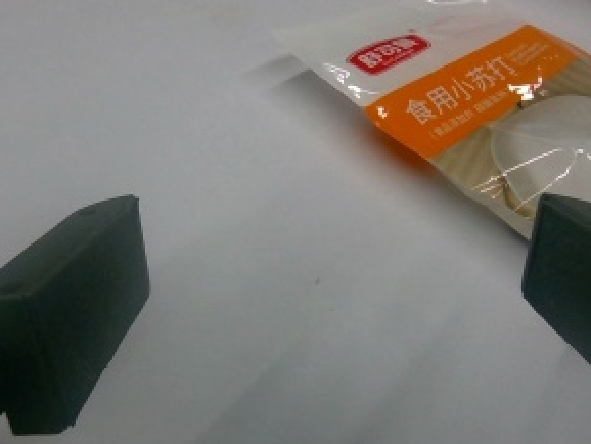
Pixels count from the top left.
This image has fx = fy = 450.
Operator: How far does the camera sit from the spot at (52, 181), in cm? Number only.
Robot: 17.3
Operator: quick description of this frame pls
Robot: Two dark gripper fingers are open over a white surface, with a shiny white and orange packet with Chinese text at the upper right.
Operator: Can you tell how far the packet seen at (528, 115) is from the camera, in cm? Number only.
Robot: 19.9
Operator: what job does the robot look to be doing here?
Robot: It looks like the gripper is moving in to pick up a packet from a white surface.
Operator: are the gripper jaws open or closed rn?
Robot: The jaws are open, with a wide gap between them.
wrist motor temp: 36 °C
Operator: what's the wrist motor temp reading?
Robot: The wrist motor is reading 36 °C.
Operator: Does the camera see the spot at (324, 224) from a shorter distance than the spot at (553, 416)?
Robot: No.
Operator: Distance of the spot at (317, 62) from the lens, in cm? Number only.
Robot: 22.7
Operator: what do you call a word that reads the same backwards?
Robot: a palindrome
